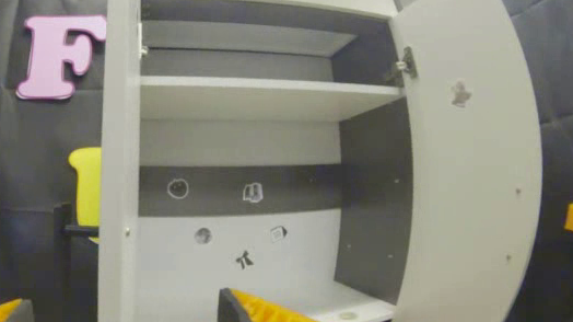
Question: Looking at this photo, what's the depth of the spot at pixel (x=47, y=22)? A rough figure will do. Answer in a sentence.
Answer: The spot at pixel (x=47, y=22) sits 75cm from the camera.

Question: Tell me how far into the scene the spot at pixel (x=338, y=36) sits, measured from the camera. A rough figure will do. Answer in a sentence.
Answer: Seen from the camera, the spot at pixel (x=338, y=36) lies at a depth of 68cm.

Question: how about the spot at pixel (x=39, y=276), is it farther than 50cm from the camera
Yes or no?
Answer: Yes

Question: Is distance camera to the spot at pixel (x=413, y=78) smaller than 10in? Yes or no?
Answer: No

